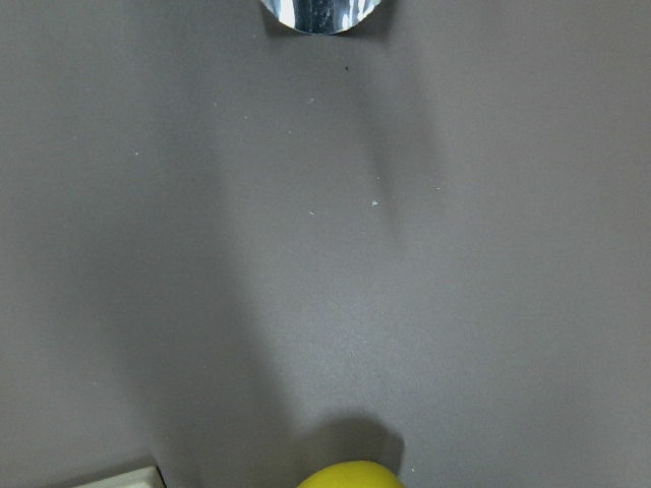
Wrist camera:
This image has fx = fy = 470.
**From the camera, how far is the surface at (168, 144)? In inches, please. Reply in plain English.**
Around 11.0 inches.

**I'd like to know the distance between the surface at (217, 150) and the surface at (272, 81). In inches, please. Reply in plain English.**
approx 2.0 inches

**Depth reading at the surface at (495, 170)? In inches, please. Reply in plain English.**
The camera is 11.3 inches from the surface at (495, 170).

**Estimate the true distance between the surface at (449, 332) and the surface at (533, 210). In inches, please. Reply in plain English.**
approx 3.6 inches

